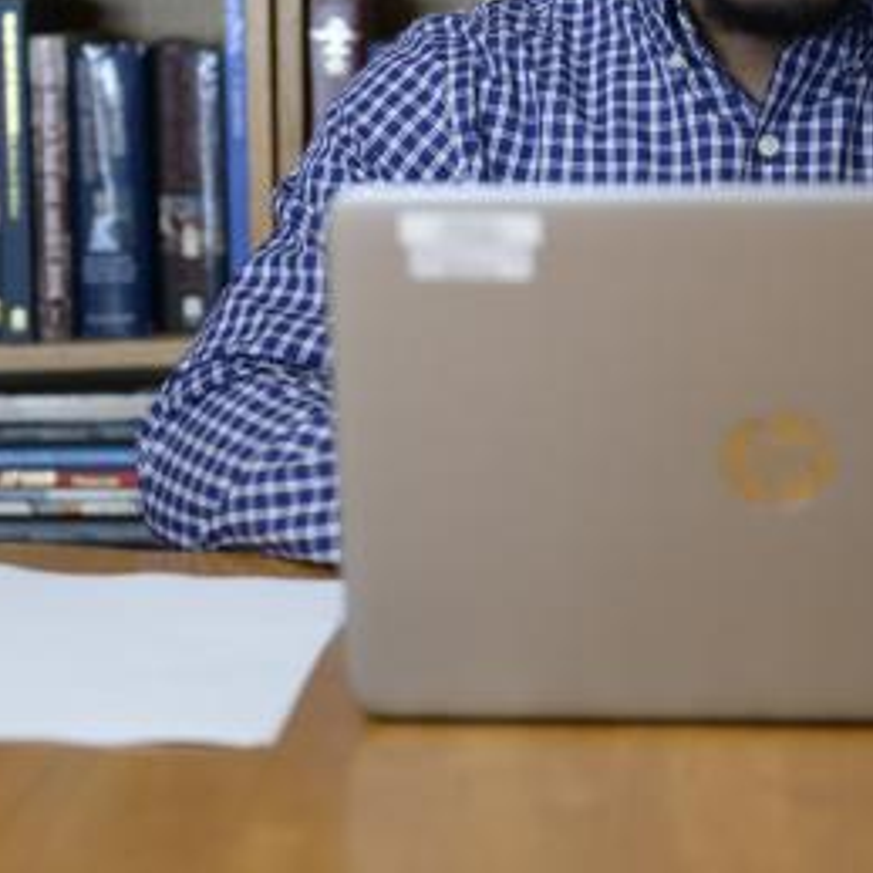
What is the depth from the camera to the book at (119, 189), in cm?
221.7
